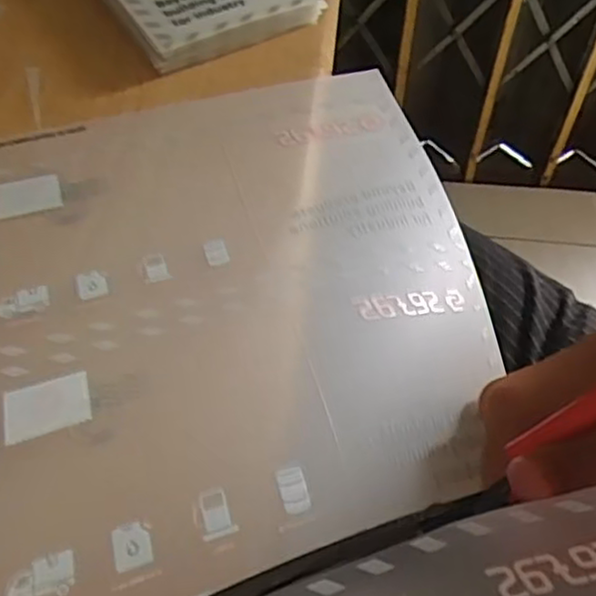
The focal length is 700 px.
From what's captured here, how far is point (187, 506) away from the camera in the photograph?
231mm

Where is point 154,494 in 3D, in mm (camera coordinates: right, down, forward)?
(-45, 61, 234)

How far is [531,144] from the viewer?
50.83 inches

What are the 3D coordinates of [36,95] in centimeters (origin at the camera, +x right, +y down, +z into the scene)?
(-13.1, -10.2, 35.7)

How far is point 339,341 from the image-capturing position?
27.1 cm

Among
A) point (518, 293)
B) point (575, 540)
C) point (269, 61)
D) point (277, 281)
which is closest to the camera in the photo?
point (575, 540)

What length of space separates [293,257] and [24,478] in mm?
125

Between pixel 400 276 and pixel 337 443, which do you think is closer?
pixel 337 443

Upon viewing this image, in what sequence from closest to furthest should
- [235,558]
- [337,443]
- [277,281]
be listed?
[235,558] → [337,443] → [277,281]

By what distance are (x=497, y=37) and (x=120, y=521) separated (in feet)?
3.455

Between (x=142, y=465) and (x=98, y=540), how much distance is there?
0.025 m

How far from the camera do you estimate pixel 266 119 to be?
0.349 m

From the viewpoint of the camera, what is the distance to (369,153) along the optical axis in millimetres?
338

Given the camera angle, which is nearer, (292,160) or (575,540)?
(575,540)

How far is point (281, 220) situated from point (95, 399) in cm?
10.8

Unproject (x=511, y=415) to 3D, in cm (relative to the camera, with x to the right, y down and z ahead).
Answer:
(7.5, 4.1, 24.3)

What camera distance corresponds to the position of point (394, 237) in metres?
0.307

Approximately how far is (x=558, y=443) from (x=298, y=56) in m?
0.261

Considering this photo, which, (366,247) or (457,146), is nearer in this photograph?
(366,247)

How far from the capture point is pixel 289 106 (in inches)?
13.92

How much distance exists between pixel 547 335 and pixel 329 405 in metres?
0.276

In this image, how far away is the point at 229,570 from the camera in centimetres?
21.9

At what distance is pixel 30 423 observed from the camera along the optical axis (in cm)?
25.5
